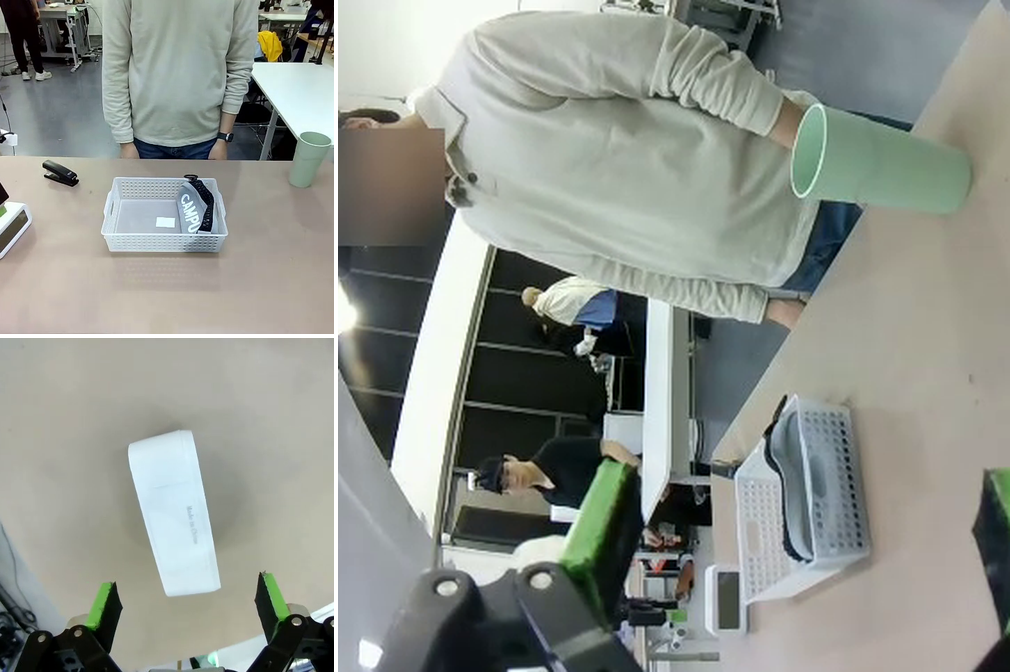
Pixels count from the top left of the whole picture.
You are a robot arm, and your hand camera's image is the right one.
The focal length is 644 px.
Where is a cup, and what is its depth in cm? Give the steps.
Pixel: (888, 170)
Edges: (792, 146), (965, 196)
Apparent span = √((965 - 792)² + (196 - 146)²) = 180 px
True span ≈ 17.2 cm
Distance = focal length × true span / apparent span = 644 × 17.2 / 180 = 61.5 cm
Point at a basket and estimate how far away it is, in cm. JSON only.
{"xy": [827, 503], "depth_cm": 69.7}
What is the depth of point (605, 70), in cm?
81.6
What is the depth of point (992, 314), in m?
0.538
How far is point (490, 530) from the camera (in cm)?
596.3
